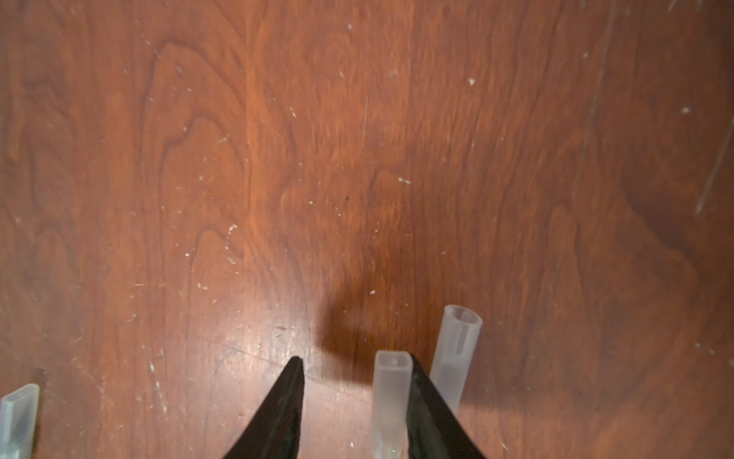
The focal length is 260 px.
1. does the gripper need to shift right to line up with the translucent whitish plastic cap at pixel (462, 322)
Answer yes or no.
yes
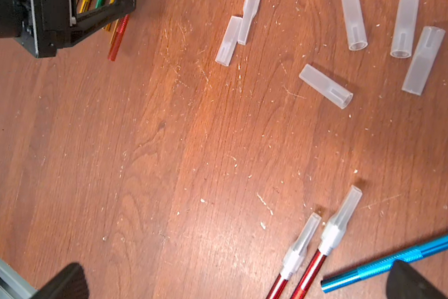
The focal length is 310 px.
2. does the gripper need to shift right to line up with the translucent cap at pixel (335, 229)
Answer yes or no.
yes
